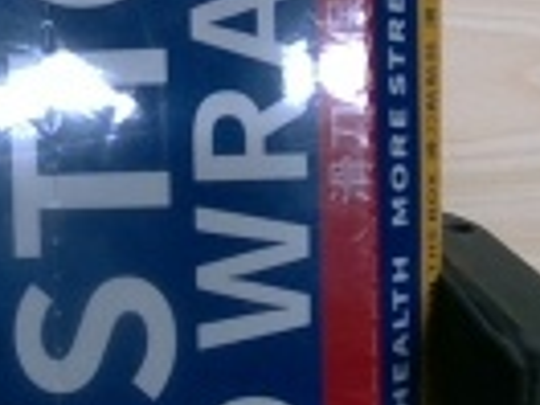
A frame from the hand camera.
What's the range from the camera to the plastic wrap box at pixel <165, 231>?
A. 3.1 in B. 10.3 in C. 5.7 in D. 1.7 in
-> A. 3.1 in
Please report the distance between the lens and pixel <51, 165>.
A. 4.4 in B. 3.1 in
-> B. 3.1 in
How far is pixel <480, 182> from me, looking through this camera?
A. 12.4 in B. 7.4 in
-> A. 12.4 in
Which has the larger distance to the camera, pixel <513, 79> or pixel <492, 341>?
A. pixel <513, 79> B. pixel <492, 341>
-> A. pixel <513, 79>
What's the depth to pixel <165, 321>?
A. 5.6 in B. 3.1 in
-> B. 3.1 in
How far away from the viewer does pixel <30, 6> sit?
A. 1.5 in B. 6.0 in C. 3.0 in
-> C. 3.0 in
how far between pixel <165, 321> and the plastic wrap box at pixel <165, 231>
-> 0.3 in
